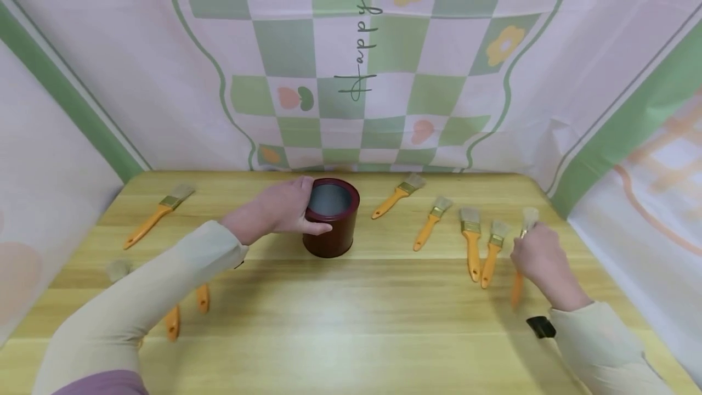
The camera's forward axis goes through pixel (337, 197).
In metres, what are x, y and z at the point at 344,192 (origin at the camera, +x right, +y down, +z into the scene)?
(0.012, -0.010, 0.440)

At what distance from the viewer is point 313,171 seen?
68.4 centimetres

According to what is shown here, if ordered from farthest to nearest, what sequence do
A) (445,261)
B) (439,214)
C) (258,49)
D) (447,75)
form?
(439,214) > (445,261) > (447,75) > (258,49)

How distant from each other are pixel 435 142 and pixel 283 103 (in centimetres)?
32.5

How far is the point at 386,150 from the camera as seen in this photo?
622mm

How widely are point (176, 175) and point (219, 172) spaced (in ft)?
0.327

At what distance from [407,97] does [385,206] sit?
0.830 ft

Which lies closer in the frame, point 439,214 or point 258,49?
point 258,49

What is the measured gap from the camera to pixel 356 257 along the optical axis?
50.2 centimetres

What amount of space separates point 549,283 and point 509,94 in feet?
1.184

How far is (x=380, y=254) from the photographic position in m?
0.507

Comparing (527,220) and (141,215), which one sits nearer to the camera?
(527,220)

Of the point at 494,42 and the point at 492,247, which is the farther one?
the point at 492,247

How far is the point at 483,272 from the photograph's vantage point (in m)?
0.486

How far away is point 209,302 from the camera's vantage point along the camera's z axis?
431mm

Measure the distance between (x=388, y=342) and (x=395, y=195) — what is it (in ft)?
1.100

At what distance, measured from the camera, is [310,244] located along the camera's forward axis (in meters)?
0.502

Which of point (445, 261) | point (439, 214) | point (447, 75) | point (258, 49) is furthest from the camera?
point (439, 214)

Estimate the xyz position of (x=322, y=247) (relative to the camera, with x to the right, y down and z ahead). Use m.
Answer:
(-0.028, 0.105, 0.494)

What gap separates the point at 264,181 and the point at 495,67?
524mm

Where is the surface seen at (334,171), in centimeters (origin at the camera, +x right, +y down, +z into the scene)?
(-0.9, -7.6, 68.8)

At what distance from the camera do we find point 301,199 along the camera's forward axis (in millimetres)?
394

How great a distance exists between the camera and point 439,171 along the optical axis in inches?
26.98
